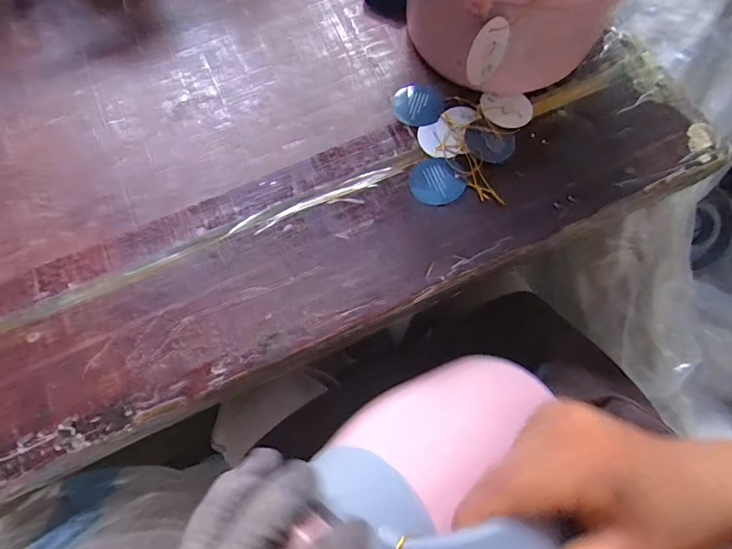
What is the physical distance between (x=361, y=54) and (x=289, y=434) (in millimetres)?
404

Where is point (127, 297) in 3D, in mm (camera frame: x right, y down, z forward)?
(-208, 20, 392)

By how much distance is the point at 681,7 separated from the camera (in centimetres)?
51.0

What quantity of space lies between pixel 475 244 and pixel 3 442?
0.420 m

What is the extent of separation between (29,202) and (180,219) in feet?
0.479

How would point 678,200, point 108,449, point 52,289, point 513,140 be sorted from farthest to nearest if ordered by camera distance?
point 678,200 → point 513,140 → point 52,289 → point 108,449

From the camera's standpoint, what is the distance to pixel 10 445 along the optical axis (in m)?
0.352

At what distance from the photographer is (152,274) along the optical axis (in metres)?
0.399

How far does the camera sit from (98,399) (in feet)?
1.197

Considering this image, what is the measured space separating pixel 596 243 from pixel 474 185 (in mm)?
249

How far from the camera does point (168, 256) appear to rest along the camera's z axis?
0.405 metres

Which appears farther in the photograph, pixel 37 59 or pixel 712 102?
pixel 712 102

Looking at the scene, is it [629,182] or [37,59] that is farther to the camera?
[37,59]

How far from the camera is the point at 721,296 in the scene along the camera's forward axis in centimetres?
65.7

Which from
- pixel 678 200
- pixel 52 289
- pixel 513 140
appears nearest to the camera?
pixel 52 289

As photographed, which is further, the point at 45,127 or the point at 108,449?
the point at 45,127

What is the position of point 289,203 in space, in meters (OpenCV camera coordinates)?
(-0.072, -0.067, 0.422)

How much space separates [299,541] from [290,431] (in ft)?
0.921

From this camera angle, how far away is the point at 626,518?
17.7 cm

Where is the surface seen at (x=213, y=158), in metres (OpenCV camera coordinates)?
(-0.149, -0.113, 0.439)

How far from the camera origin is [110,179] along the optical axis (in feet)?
1.412

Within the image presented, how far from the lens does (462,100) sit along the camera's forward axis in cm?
46.1

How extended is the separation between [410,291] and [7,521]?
60.7cm
